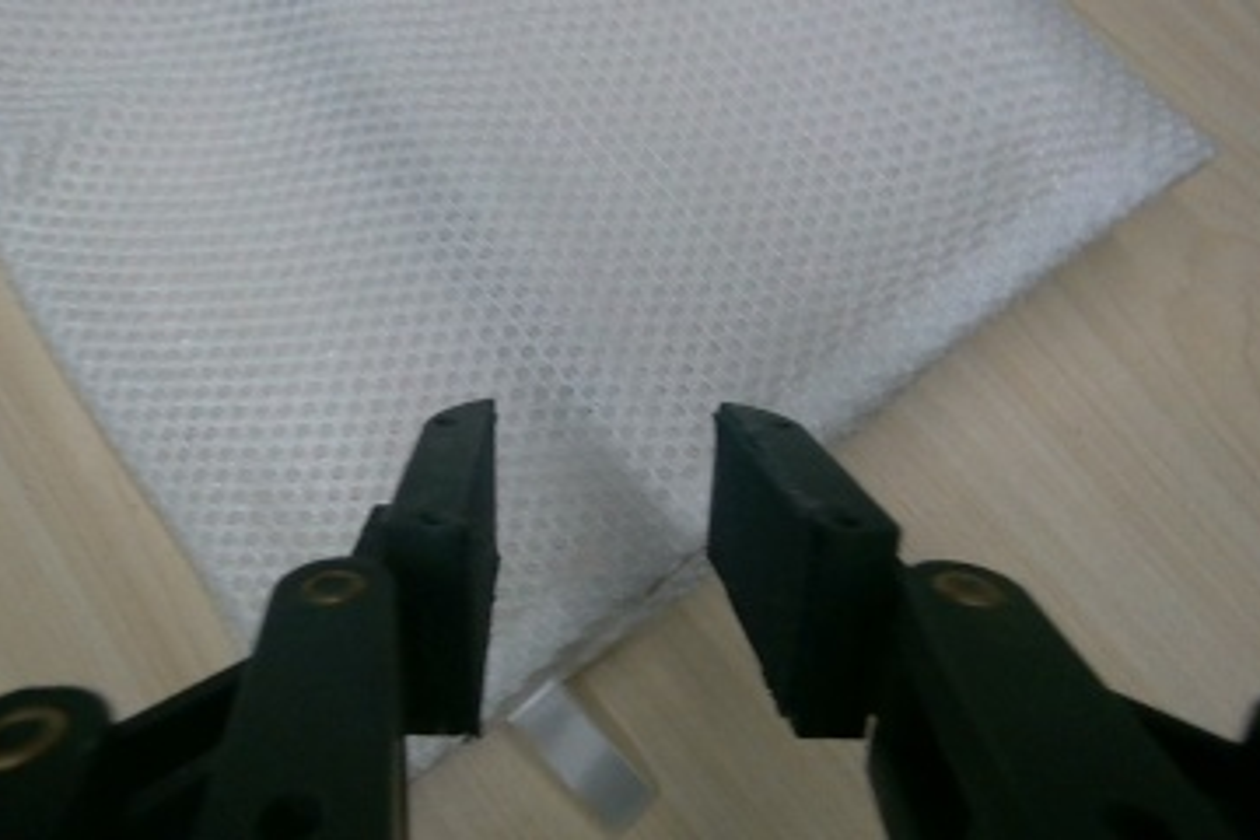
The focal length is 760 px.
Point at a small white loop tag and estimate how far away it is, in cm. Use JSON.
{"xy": [586, 761], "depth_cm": 13.9}
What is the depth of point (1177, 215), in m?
0.14
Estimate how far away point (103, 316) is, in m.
0.15
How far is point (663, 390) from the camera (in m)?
0.14
